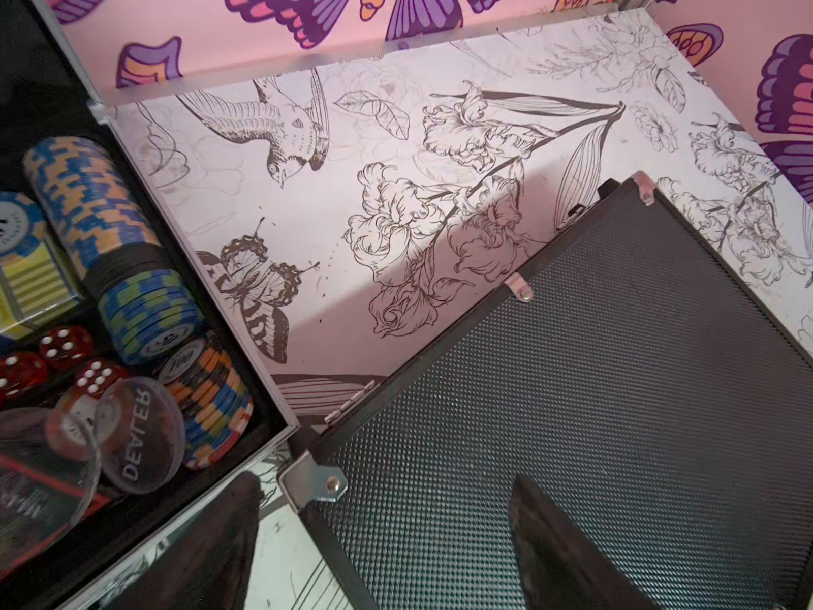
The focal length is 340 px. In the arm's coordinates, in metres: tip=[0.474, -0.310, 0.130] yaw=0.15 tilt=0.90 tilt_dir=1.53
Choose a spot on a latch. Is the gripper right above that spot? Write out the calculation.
Latch: pixel (308, 481)
Where the gripper would land: (357, 480)
Error right in the image ≈ -0.020 m
Error up in the image ≈ 0.000 m
Image right, in the arm's axes = (cos(yaw), sin(yaw)) = (cos(0.15), sin(0.15)) = (0.989, 0.149)
Image up, in the arm's axes = (-sin(yaw), cos(yaw)) = (-0.149, 0.989)
Move = error right · image right + error up · image up = -0.020 · (0.989, 0.149) + 0.000 · (-0.149, 0.989) = (-0.020, -0.003) m
Target = tip + move = (0.474, -0.310) + (-0.020, -0.003) = (0.454, -0.313) m
Distance to move = √((-0.020)² + (-0.003)²) = 0.02022 m
Lined up (within 0.02 m)? 0.02022 ≥ 0.02, so no
